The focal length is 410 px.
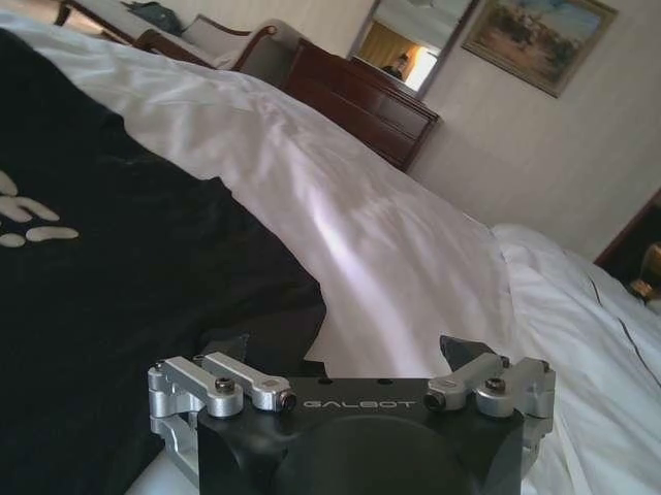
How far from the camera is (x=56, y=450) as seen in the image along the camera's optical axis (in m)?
0.178

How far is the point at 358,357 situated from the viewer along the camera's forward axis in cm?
35.9

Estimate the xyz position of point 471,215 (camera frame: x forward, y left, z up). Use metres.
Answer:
(3.245, -1.167, 0.285)

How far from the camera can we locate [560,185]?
301.8 centimetres

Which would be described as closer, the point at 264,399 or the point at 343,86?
the point at 264,399

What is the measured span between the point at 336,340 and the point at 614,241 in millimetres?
3308

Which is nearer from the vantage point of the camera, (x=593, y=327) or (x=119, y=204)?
(x=119, y=204)

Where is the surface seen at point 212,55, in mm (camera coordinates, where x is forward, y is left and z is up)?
(3409, 966, 1660)

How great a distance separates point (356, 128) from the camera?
292.3 centimetres

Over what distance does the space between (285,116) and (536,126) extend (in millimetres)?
2564

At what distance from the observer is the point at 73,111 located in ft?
1.521

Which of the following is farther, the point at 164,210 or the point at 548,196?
the point at 548,196

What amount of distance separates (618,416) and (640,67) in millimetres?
3246

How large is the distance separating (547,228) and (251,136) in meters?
2.970

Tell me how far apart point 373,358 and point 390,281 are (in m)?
0.127

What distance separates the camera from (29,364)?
20.4cm

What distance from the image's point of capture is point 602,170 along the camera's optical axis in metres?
2.910

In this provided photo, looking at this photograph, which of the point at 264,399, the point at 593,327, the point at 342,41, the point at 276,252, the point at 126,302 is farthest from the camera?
the point at 342,41

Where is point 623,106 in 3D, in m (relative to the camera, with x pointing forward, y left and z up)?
(2.784, -2.064, 1.001)

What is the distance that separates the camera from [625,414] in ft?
1.395

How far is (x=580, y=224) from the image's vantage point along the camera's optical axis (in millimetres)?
3030

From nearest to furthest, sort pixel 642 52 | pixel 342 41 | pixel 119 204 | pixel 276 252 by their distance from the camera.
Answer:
1. pixel 119 204
2. pixel 276 252
3. pixel 642 52
4. pixel 342 41

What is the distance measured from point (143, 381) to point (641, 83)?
11.705 ft
